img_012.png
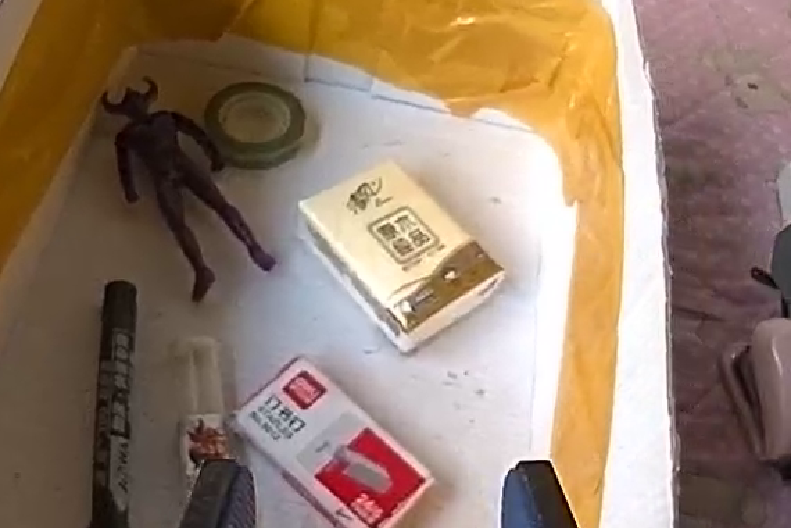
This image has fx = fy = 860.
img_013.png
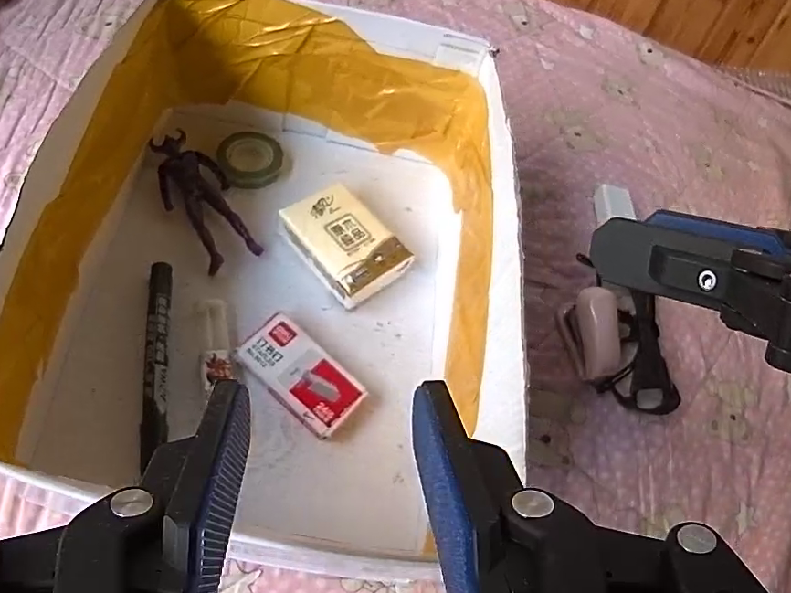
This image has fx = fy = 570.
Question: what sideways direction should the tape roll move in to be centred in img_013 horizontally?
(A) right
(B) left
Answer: (A) right

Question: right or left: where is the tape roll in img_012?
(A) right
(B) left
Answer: (B) left

